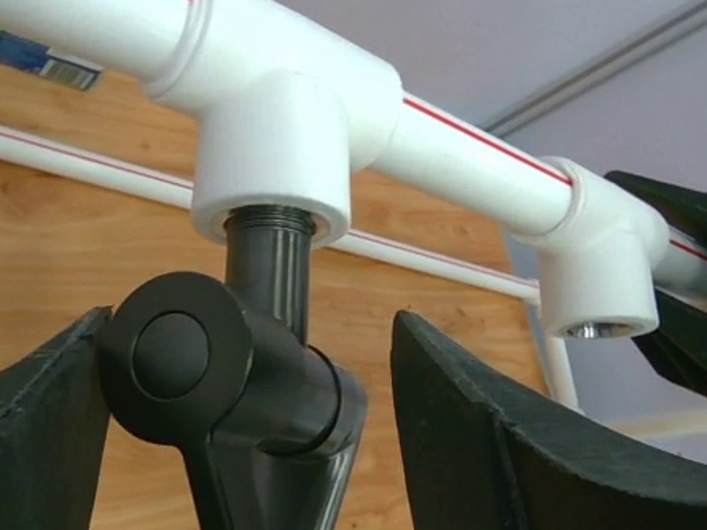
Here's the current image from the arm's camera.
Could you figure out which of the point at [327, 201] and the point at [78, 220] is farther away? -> The point at [78, 220].
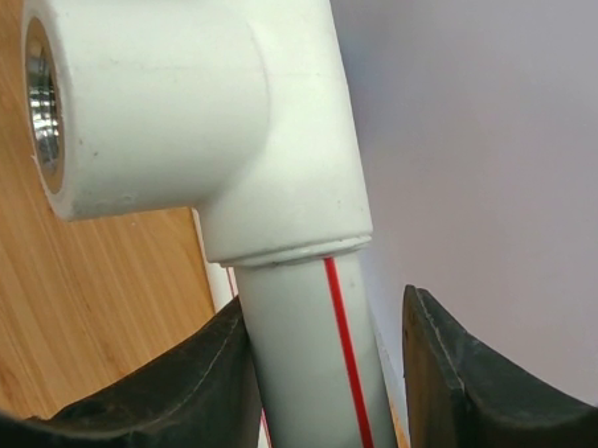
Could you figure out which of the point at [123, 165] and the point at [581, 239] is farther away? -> The point at [581, 239].
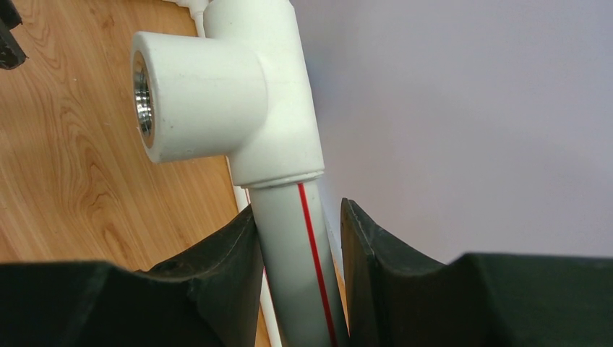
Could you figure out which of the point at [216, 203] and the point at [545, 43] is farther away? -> The point at [216, 203].
